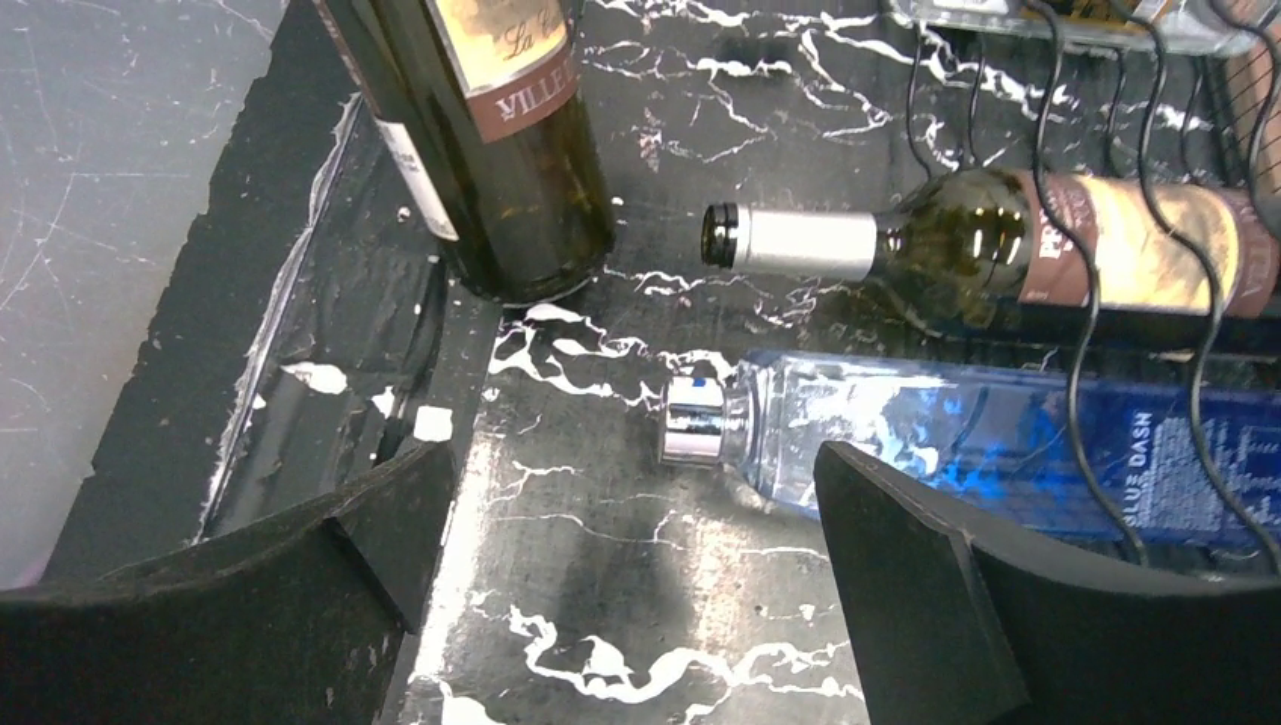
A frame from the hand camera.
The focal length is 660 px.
- Suppose someone rolled the cap located at (691, 393) directly at the blue bottle located at (963, 423). Would it head toward the right or left of the photo?
- Right.
- If the arm must stay on the far side of the blue bottle located at (963, 423) from the cap located at (691, 393), which side of the blue bottle located at (963, 423) should it be on, left or right?
- Right.
